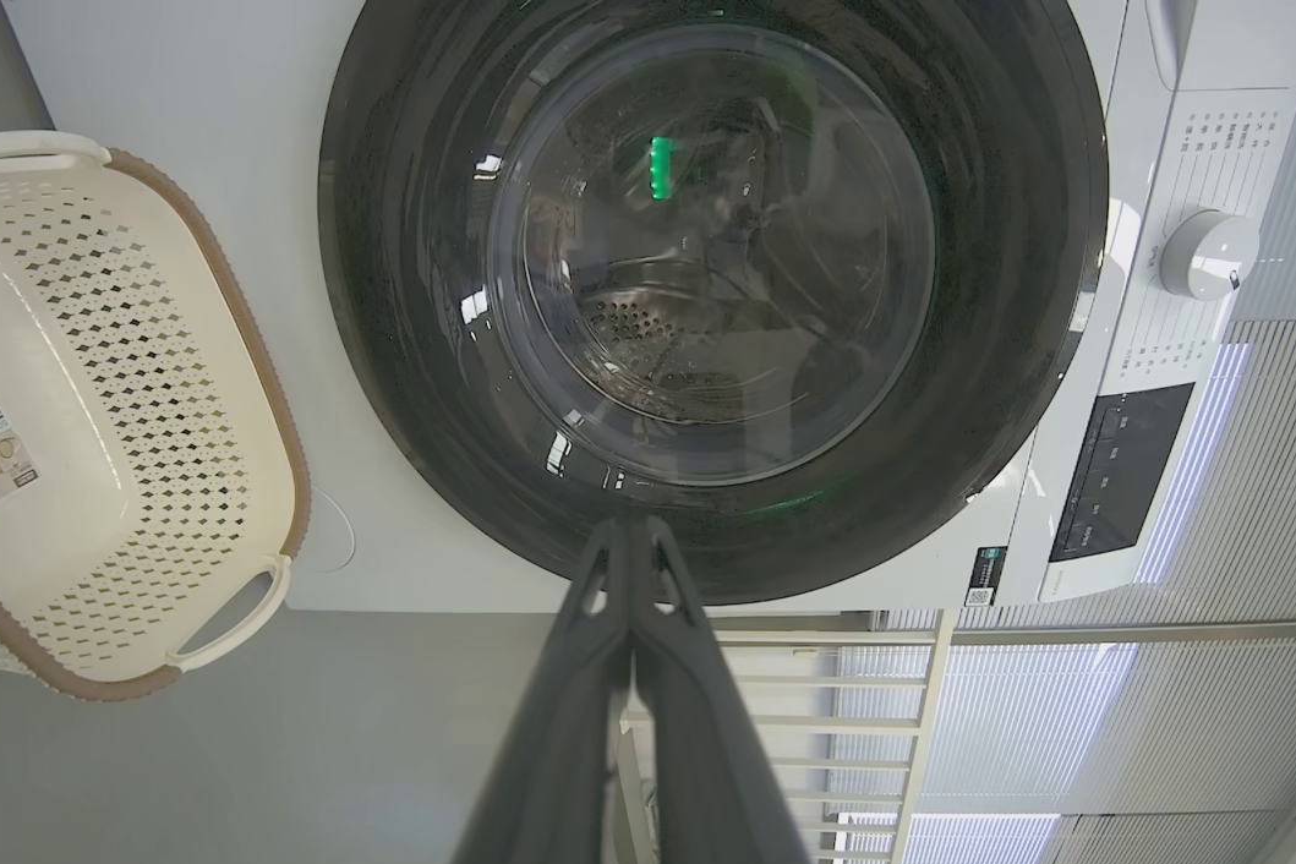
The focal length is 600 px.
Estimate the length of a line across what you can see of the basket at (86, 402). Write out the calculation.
Real size ~ 28.3 cm
Edge pixels: (86, 138), (86, 698)
Size in pixels = 698 - 138 = 560 px
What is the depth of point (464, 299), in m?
0.383
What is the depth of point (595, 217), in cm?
39.7
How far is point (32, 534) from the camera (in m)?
0.374
